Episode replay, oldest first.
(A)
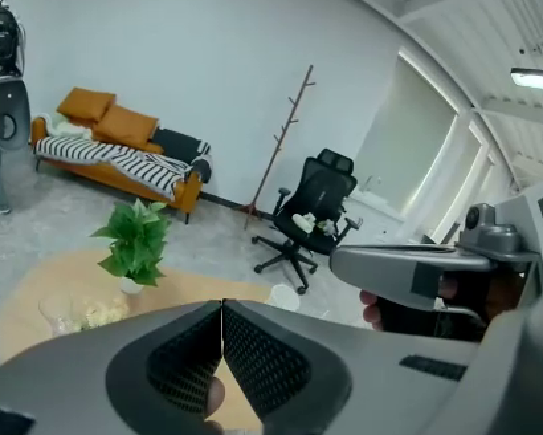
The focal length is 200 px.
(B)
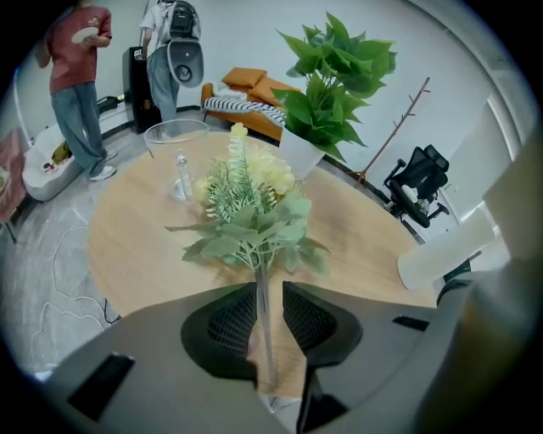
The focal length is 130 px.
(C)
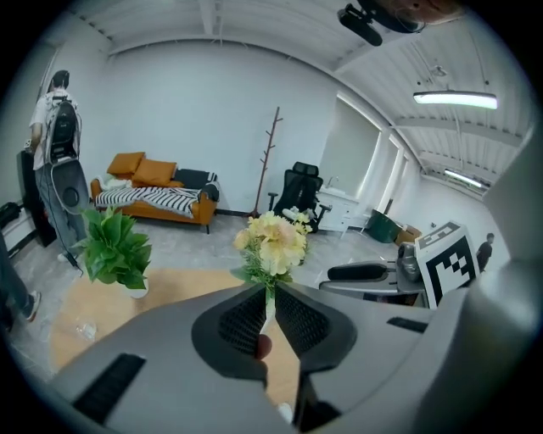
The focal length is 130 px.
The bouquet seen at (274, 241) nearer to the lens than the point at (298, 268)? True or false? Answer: true
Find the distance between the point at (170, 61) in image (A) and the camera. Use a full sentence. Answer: The range from the camera to the point at (170, 61) in image (A) is 1.4 m.
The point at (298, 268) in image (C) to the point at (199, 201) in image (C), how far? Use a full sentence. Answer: Between the point at (298, 268) in image (C) and the point at (199, 201) in image (C), the distance is 1.2 m.
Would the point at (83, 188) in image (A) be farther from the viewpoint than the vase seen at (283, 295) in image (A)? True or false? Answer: true
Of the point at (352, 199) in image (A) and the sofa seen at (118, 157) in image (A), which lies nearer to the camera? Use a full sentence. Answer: Of the point at (352, 199) in image (A) and the sofa seen at (118, 157) in image (A), the lower depth value goes to the sofa seen at (118, 157) in image (A).
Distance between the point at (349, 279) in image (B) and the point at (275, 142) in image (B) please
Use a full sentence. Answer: From the point at (349, 279) in image (B) to the point at (275, 142) in image (B) it is 1.6 m.
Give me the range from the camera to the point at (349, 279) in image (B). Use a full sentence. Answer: From the lens, the point at (349, 279) in image (B) is about 0.2 m away.
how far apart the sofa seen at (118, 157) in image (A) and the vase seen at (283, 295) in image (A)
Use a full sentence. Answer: The real-world distance between the sofa seen at (118, 157) in image (A) and the vase seen at (283, 295) in image (A) is approximately 1.6 m.
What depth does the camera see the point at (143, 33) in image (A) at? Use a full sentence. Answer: The distance from the camera to the point at (143, 33) in image (A) is 1.2 m.
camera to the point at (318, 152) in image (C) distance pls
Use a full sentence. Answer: The point at (318, 152) in image (C) lies at roughly 1.8 m from the camera.
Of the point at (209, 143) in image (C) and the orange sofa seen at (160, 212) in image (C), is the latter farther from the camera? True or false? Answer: false
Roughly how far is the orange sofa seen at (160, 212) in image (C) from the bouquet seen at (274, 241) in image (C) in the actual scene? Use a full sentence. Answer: Going straight from the orange sofa seen at (160, 212) in image (C) to the bouquet seen at (274, 241) in image (C) covers 1.5 m.
